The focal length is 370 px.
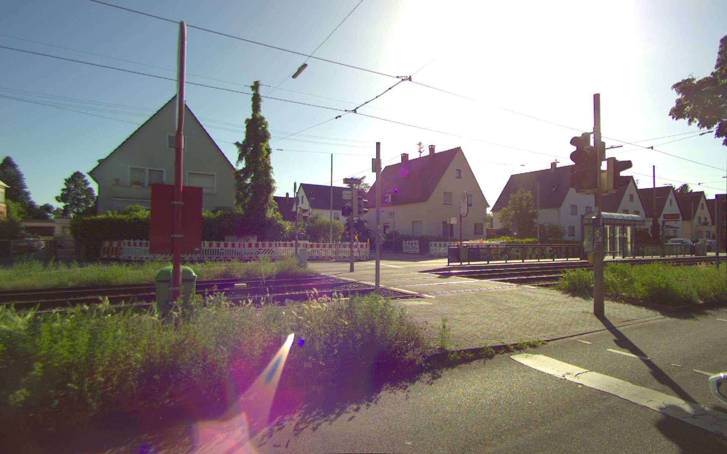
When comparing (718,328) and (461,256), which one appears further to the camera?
(461,256)

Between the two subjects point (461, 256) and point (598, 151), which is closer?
point (598, 151)

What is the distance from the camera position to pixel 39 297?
25.0ft

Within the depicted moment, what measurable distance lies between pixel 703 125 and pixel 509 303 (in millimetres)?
15762

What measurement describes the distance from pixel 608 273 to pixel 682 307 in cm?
183

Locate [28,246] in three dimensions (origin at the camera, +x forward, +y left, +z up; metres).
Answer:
(24.74, 22.44, -1.04)

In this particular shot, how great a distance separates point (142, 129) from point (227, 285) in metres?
20.4

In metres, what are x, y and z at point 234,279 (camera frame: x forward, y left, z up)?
(11.76, 4.15, -1.50)

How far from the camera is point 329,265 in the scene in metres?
16.7

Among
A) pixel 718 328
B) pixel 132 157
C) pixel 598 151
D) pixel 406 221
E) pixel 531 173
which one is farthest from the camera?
pixel 531 173

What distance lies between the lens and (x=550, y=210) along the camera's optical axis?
2000 inches

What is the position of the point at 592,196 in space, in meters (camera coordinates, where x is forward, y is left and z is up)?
(7.08, -4.30, 0.61)

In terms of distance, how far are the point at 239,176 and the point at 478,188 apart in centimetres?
2839

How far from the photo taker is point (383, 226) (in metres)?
44.9

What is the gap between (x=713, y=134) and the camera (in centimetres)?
1510

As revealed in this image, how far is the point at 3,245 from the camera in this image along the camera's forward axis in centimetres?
1992

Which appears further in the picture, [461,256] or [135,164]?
[135,164]

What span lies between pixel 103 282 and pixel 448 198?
34602 mm

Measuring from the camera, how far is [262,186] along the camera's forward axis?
23.5m

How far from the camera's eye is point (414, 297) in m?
7.67

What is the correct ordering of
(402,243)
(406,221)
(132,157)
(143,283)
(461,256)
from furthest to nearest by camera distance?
(406,221)
(402,243)
(132,157)
(461,256)
(143,283)

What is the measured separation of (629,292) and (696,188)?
88.1m

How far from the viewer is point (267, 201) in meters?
24.0
